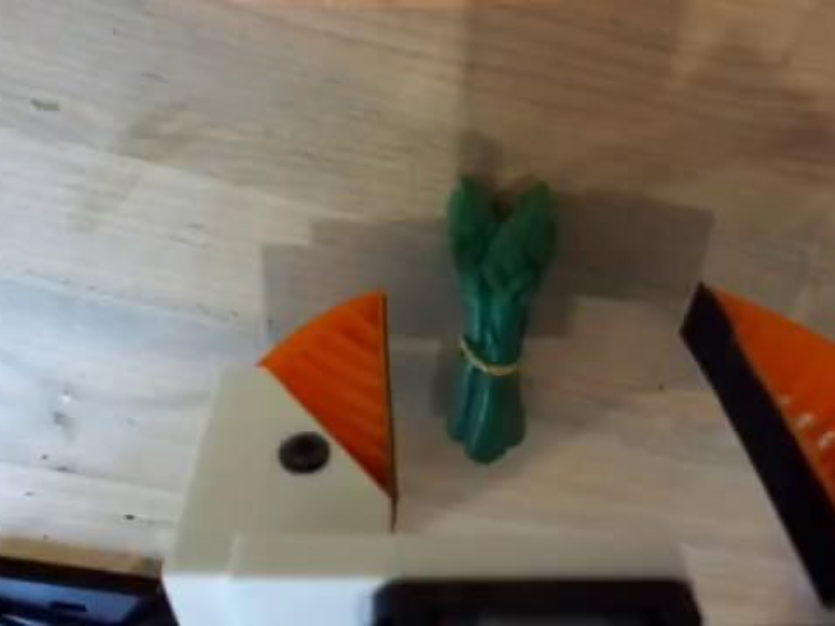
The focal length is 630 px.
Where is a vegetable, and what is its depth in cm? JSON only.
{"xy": [493, 322], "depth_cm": 20.2}
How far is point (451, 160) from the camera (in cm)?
19.4
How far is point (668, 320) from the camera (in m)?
0.22
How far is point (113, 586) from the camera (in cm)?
27.7
